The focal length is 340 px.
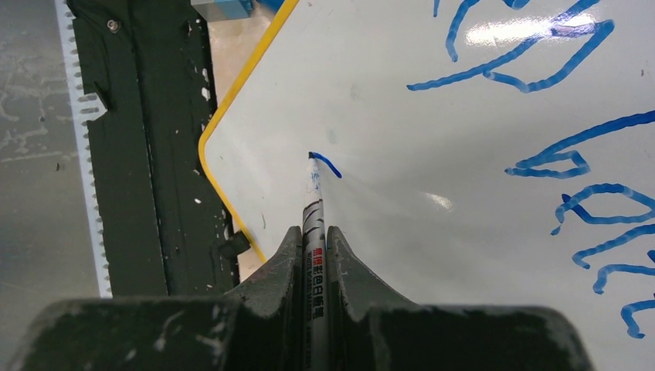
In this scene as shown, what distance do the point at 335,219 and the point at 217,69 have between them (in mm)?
185

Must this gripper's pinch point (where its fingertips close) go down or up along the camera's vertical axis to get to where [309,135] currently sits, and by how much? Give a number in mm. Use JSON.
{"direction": "up", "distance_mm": 50}

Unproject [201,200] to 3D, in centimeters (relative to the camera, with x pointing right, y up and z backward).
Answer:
(-11.3, -1.1, -29.9)

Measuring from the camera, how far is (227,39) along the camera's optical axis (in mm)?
291

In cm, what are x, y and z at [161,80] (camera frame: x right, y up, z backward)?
(-14.8, 9.5, -29.4)

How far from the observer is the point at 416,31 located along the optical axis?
130 millimetres

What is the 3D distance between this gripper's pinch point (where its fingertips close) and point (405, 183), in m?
0.049

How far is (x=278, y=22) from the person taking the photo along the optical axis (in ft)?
0.537

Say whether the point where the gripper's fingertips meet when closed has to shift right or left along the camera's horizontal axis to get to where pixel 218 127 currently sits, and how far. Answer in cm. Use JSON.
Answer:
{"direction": "left", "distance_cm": 7.3}

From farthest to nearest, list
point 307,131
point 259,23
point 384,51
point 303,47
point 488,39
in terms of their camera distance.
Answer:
point 259,23 > point 307,131 > point 303,47 > point 384,51 > point 488,39

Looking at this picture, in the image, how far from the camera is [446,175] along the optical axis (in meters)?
0.147

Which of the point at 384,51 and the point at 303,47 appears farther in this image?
the point at 303,47

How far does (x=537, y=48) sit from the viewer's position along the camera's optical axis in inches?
4.30

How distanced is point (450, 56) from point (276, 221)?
157mm

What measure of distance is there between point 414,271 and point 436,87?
97 millimetres

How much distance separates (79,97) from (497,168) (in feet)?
1.122

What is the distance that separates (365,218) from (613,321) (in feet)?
0.370

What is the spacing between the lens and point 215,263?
30.1 cm

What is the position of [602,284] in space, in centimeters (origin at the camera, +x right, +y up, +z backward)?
(10.4, -3.7, -12.6)

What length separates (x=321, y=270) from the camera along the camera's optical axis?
10.7 cm

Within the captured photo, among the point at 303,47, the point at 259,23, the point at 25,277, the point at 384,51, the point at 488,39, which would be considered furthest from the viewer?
the point at 25,277

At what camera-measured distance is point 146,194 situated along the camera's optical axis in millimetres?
297

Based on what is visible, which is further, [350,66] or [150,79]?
[150,79]

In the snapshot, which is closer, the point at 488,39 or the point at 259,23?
the point at 488,39

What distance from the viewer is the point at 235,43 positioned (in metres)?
0.291

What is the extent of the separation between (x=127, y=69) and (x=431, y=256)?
0.973ft

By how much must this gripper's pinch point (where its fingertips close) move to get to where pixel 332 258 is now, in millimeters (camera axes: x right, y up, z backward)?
(5, -1, 45)
